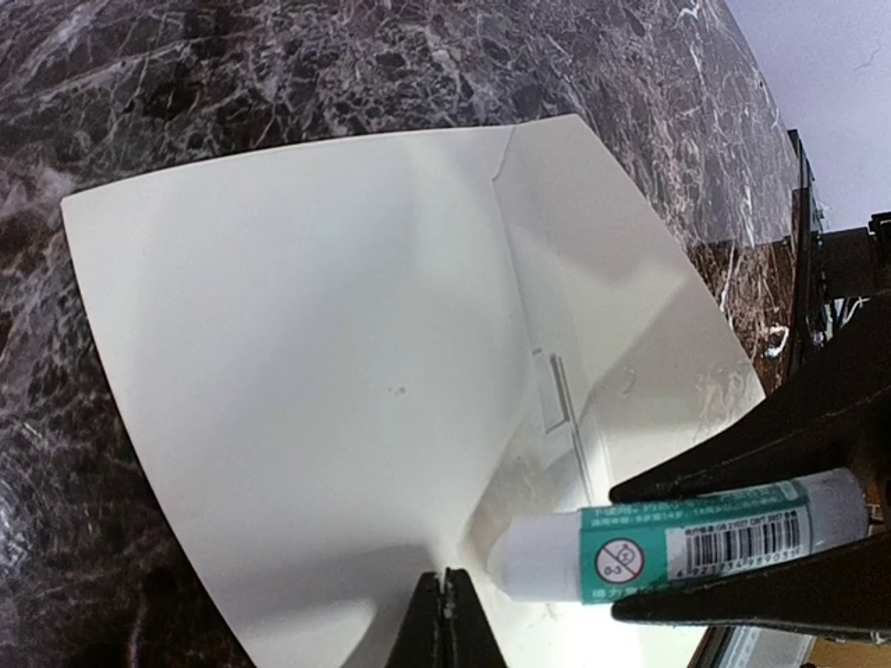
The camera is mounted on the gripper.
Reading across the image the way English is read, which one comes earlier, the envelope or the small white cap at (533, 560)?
the envelope

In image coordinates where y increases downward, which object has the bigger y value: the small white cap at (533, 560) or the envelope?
the small white cap

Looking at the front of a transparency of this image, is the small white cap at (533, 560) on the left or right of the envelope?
right

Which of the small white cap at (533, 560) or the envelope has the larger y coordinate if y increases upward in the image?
the envelope

